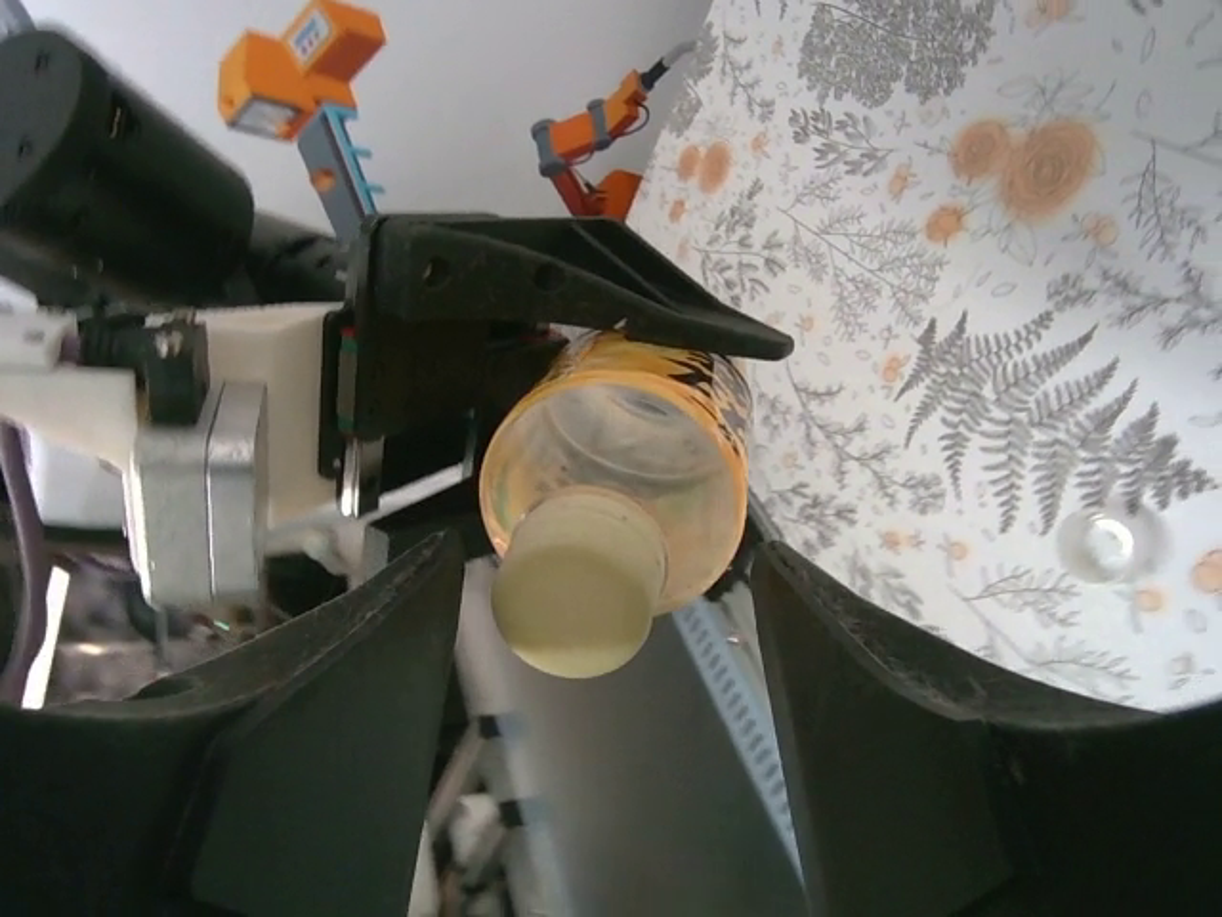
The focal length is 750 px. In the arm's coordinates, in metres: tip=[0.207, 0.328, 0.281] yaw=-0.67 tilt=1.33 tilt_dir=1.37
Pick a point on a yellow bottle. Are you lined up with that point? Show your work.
Yellow bottle: pixel (625, 472)
Going straight down, the gripper lands at: (605, 552)
Gap right in the picture ≈ -0.013 m (as if seen from straight overhead; perspective puts the point's pixel right of the landing spot)
Gap up in the picture ≈ 0.019 m
Picture right, in the arm's axes = (cos(yaw), sin(yaw)) = (cos(-0.67), sin(-0.67)) = (0.784, -0.621)
Picture up, in the arm's axes = (-sin(yaw), cos(yaw)) = (0.621, 0.784)
Move = gap right × picture right + gap up × picture up = -0.013 × (0.784, -0.621) + 0.019 × (0.621, 0.784) = (0.002, 0.023) m
Target = tip + move = (0.207, 0.328) + (0.002, 0.023) = (0.209, 0.351) m
Distance to move = √(0.002² + 0.023²) = 0.023 m
Lined up (within 0.02 m)? 0.023 ≥ 0.02, so no
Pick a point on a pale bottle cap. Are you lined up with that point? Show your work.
Pale bottle cap: pixel (579, 581)
Going straight down, the gripper lands at: (605, 552)
Gap right in the picture ≈ 0.014 m (as if seen from straight overhead; perspective puts the point's pixel left of the landing spot)
Gap up in the picture ≈ -0.005 m
Picture right, in the arm's axes = (cos(yaw), sin(yaw)) = (cos(-0.67), sin(-0.67)) = (0.784, -0.621)
Picture up, in the arm's axes = (-sin(yaw), cos(yaw)) = (0.621, 0.784)
Move = gap right × picture right + gap up × picture up = 0.014 × (0.784, -0.621) + (-0.005) × (0.621, 0.784) = (0.008, -0.013) m
Target = tip + move = (0.207, 0.328) + (0.008, -0.013) = (0.215, 0.315) m
Distance to move = √(0.008² + (-0.013)²) = 0.015 m
Lined up (within 0.02 m)? 0.015 < 0.02, so yes
